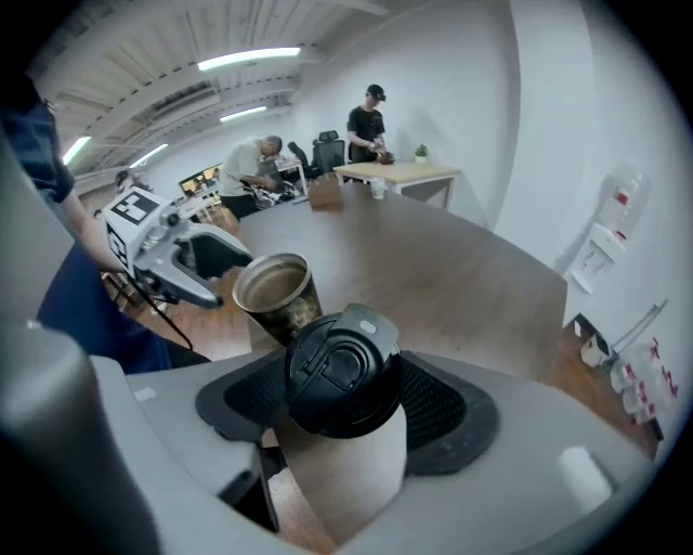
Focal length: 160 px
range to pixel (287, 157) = 3.135 m
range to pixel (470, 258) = 0.377 m
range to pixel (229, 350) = 1.126 m
